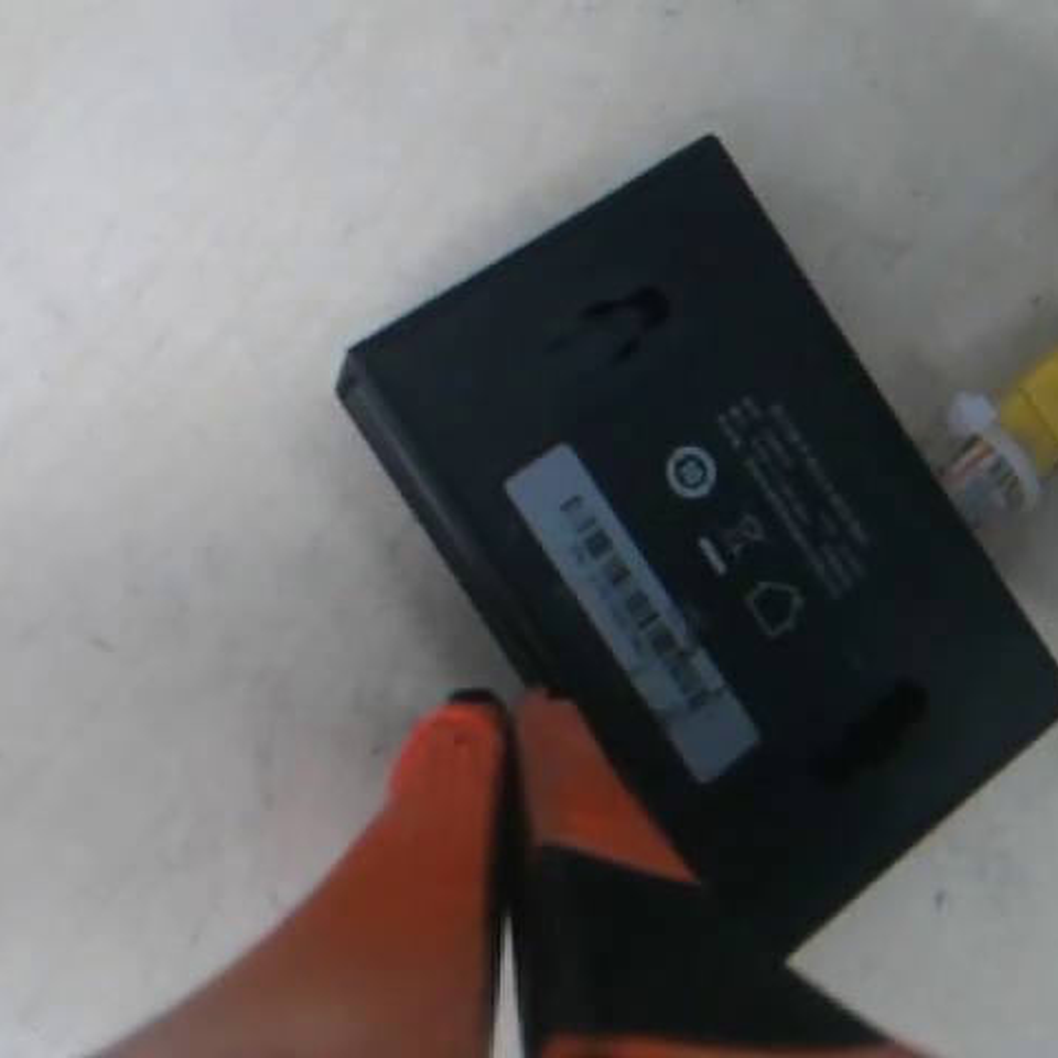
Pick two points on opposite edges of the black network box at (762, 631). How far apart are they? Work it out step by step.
Actual size ≈ 7.8 cm
Opposite edges: (516, 251), (905, 852)
Size in pixels = √((905 - 516)² + (852 - 251)²) = 716 px
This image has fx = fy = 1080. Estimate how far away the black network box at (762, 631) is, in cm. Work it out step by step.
Distance from the camera = focal length · actual size / size in pixels = 1080 · 7.8 / 716 = 11.8 cm
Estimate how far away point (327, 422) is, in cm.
13.2
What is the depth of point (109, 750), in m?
0.12
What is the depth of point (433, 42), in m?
0.14
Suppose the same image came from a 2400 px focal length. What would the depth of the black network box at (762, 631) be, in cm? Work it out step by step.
Distance from the camera = focal length · actual size / size in pixels = 2400 · 7.8 / 716 = 26.1 cm
